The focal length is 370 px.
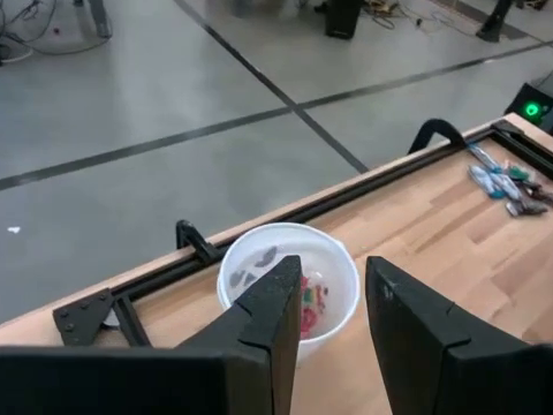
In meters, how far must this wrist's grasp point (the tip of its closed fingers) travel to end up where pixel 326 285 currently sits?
0.354

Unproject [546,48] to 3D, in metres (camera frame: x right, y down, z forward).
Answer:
(3.136, -1.843, 4.086)

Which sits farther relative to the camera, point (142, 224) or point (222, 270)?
point (142, 224)

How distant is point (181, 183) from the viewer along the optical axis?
185.4 centimetres

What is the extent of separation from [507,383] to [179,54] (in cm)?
303.8

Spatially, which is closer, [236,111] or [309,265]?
[309,265]

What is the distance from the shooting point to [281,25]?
3.399 m

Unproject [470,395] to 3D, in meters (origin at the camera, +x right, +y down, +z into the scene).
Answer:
(0.028, 0.027, 0.051)

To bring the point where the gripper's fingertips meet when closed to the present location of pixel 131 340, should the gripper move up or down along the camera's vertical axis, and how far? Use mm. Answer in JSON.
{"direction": "down", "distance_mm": 127}

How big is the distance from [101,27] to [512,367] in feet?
10.767

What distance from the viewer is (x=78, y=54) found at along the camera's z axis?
2.572 m

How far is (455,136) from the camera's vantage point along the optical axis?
777 millimetres

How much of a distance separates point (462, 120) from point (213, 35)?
6.792ft

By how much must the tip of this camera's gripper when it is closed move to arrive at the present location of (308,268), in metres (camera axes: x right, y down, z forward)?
(0.022, 0.055, 0.354)

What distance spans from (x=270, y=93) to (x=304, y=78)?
1.239 feet

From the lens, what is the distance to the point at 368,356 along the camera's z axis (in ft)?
1.503

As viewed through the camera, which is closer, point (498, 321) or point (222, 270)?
point (222, 270)

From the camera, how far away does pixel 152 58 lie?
268.1cm

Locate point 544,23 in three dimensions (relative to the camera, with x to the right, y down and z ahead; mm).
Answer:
(3620, -2489, 4760)

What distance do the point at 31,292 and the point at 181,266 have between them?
116.9cm

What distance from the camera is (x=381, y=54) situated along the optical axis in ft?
10.700

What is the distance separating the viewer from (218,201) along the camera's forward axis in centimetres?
180.3

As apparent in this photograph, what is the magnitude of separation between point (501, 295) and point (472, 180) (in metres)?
0.275

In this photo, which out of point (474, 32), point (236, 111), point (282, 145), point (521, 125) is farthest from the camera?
point (474, 32)

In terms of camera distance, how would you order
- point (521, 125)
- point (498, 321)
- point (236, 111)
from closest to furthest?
1. point (498, 321)
2. point (521, 125)
3. point (236, 111)

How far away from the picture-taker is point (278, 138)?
87.37 inches

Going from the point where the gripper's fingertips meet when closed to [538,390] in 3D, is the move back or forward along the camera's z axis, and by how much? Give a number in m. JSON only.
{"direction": "back", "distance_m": 0.070}
